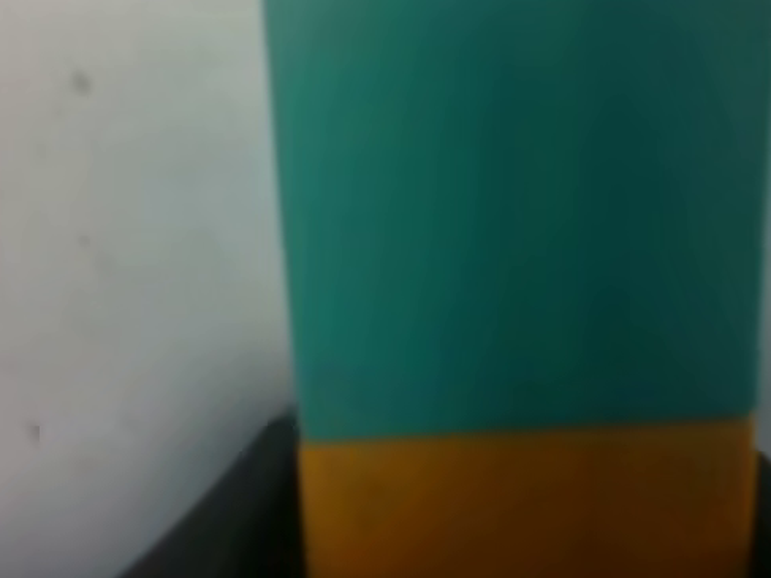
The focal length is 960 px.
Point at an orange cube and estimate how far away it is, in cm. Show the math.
Location: (526, 517)
Edge pixels: (302, 536), (752, 507)
Span in the image = √((752 - 302)² + (536 - 507)²) = 451 px
Actual span ≈ 4.7 cm
Depth = focal length × actual span / span in the image = 960 × 4.7 / 451 = 10.0 cm
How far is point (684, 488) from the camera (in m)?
0.098
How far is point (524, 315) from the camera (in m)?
0.091
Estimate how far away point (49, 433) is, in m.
0.123
